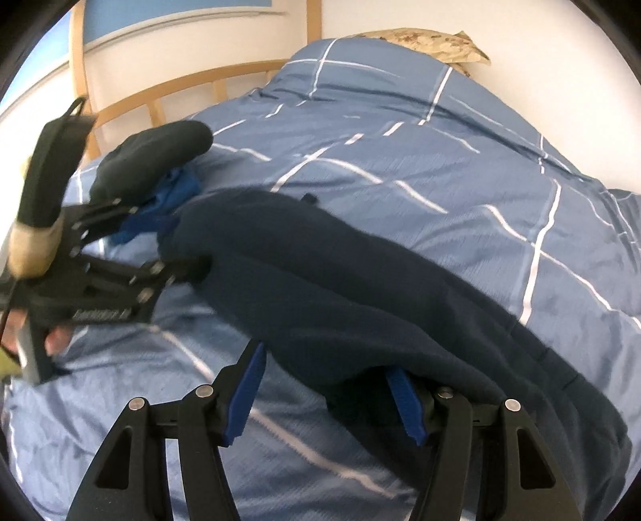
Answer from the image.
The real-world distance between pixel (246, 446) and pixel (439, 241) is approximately 0.234 meters.
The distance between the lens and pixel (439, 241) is 0.221 meters.
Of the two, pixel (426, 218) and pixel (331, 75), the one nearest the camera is pixel (426, 218).
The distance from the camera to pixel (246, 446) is 0.116 meters.
